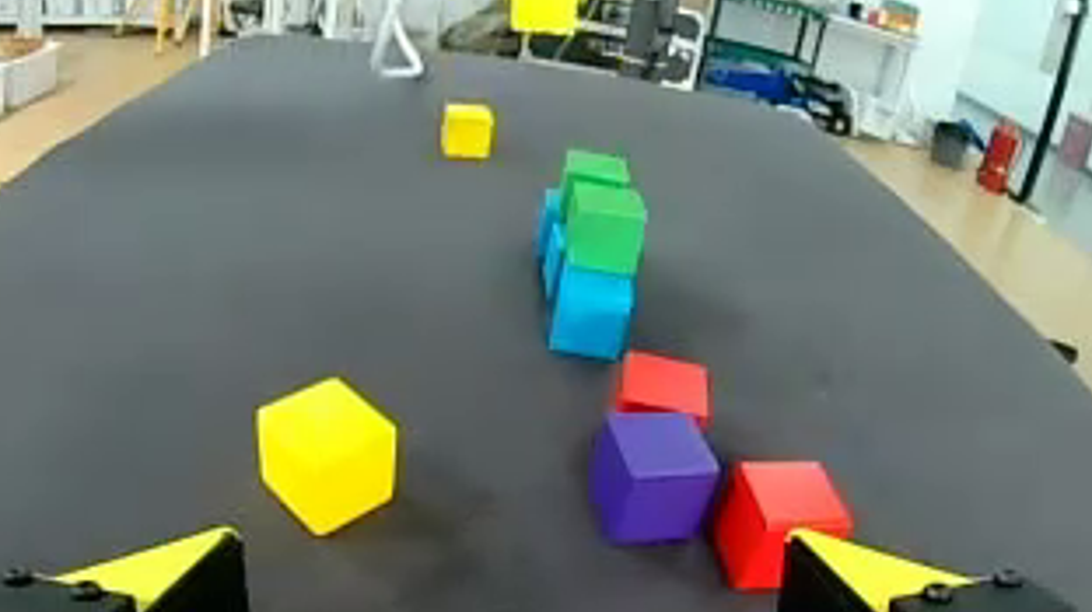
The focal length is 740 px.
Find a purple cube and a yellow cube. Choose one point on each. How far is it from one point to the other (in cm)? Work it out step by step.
Purple cube: pixel (652, 473), depth ~ 21.0 cm
Yellow cube: pixel (327, 445), depth ~ 19.7 cm
Offset across the image ~ 9.3 cm
Depth offset = 21.0 - 19.7 = 1.3 cm
Total distance = sqrt(offset across the image**2 + depth offset**2) = sqrt(9.3**2 + 1.3**2) = 9.4 cm
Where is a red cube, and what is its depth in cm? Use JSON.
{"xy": [778, 498], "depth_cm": 20.8}
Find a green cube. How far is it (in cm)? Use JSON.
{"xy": [607, 222], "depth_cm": 30.7}
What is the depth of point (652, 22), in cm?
268.1
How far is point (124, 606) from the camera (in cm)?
6.7
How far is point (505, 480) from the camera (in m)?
0.24
